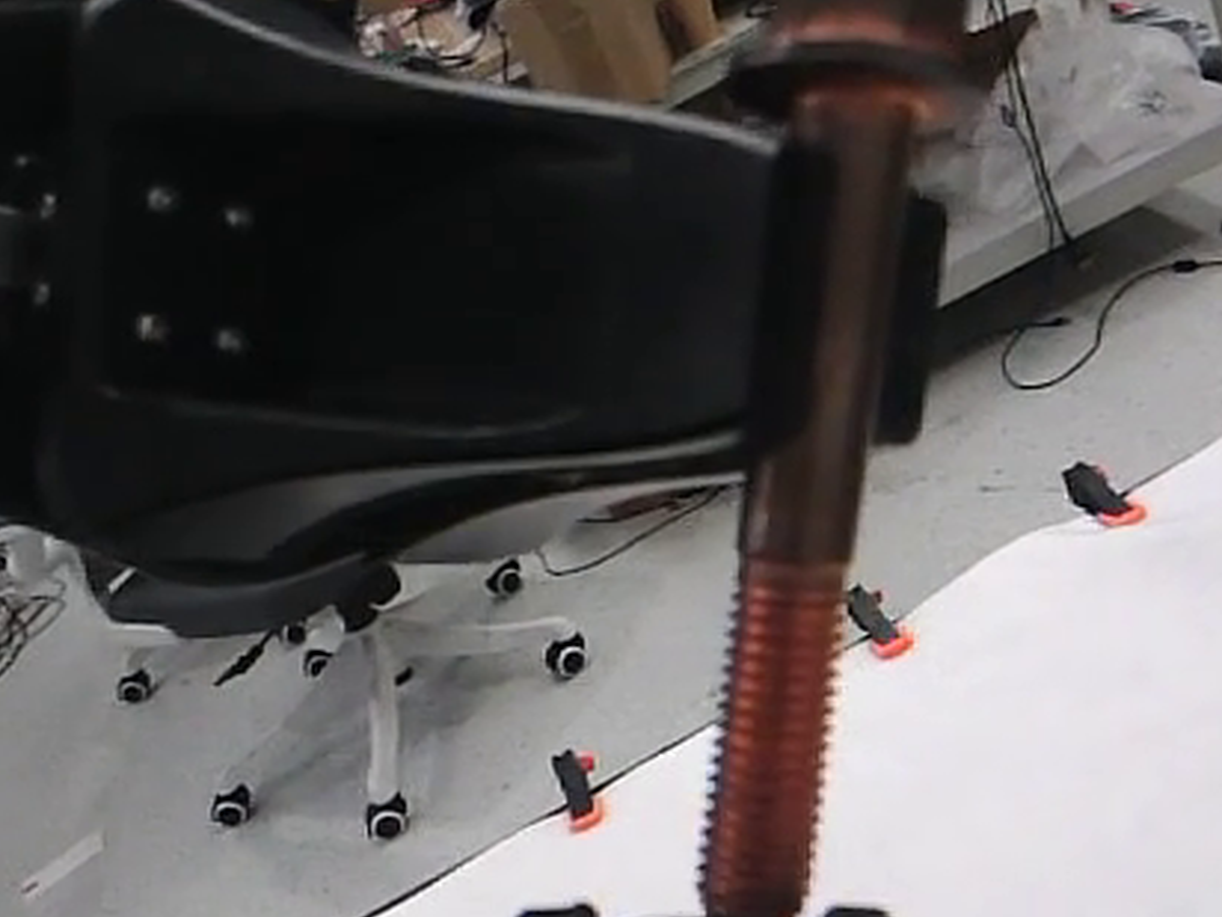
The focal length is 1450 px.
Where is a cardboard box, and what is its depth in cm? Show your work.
Pixel: (585, 34)
Endpoints: (529, 67), (655, 15)
Apparent size = √((655 − 529)² + (67 − 15)²) = 136 px
True size ≈ 20.5 cm
Distance from the camera = focal length × true size / apparent size = 1450 × 20.5 / 136 = 218.6 cm
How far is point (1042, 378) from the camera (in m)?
2.478
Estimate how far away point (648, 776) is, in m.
0.712
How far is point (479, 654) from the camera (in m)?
2.584
